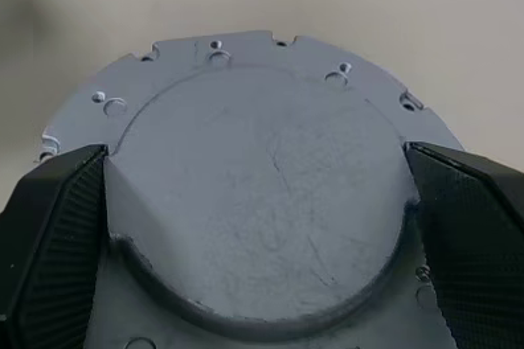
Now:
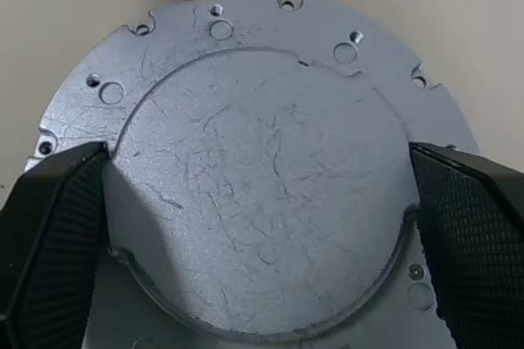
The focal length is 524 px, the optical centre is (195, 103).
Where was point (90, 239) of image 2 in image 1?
on the gripper
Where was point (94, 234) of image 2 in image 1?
on the gripper
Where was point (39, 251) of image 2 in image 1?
on the gripper
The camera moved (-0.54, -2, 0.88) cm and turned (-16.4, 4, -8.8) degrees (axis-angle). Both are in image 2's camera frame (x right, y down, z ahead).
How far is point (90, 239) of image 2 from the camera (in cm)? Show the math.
Match in image 1: it moves with the camera, so can't triangulate
Depth ≈ 8.4 cm
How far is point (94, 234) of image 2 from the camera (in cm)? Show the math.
Match in image 1: it moves with the camera, so can't triangulate
Depth ≈ 8.5 cm
